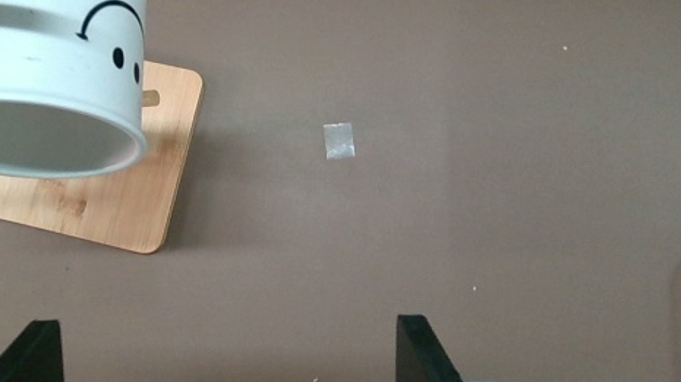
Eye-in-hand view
**What's the sideways correction so the jaws line up with the small pale scrap? Tell me briefly.**
Around 0.072 m to the right.

**The small pale scrap: still ahead of the fingertips after they advance 0.53 m in the direction they face? True or false?**
false

**Looking through the wrist camera, do I go up or down to face the small pale scrap head-on? Tell me briefly.**
Should be up.

